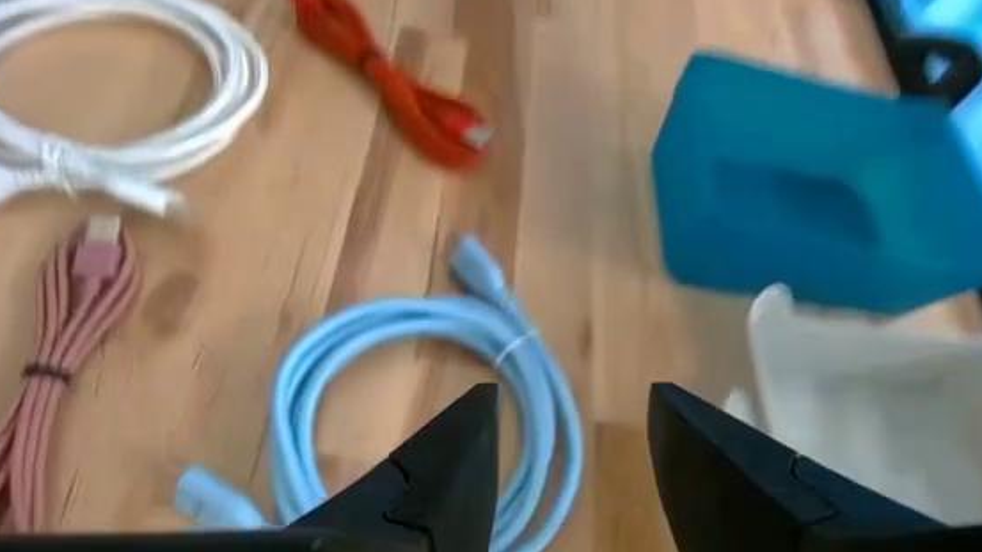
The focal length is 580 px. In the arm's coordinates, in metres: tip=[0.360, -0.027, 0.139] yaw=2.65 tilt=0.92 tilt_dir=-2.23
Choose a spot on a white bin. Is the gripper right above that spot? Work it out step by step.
White bin: at (936, 417)
Going straight down, the gripper lands at: (475, 537)
Gap right in the image ≈ 0.250 m
Gap up in the image ≈ 0.069 m
Image right, in the arm's axes = (cos(yaw), sin(yaw)) = (cos(2.65), sin(2.65)) = (-0.882, 0.472)
Image up, in the arm's axes = (-sin(yaw), cos(yaw)) = (-0.472, -0.882)
Move = gap right × image right + gap up × image up = 0.250 × (-0.882, 0.472) + 0.069 × (-0.472, -0.882) = (-0.253, 0.057) m
Target = tip + move = (0.360, -0.027) + (-0.253, 0.057) = (0.107, 0.030) m
Length of the move = √((-0.253)² + 0.057²) = 0.259 m
Lined up (within 0.02 m)? 0.259 ≥ 0.02, so no
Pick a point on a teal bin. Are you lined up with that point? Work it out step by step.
Teal bin: at (823, 196)
Going straight down, the gripper lands at: (475, 537)
Gap right in the image ≈ 0.224 m
Gap up in the image ≈ 0.223 m
Image right, in the arm's axes = (cos(yaw), sin(yaw)) = (cos(2.65), sin(2.65)) = (-0.882, 0.472)
Image up, in the arm's axes = (-sin(yaw), cos(yaw)) = (-0.472, -0.882)
Move = gap right × image right + gap up × image up = 0.224 × (-0.882, 0.472) + 0.223 × (-0.472, -0.882) = (-0.303, -0.091) m
Target = tip + move = (0.360, -0.027) + (-0.303, -0.091) = (0.057, -0.118) m
Length of the move = √((-0.303)² + (-0.091)²) = 0.316 m
Lined up (within 0.02 m)? 0.316 ≥ 0.02, so no
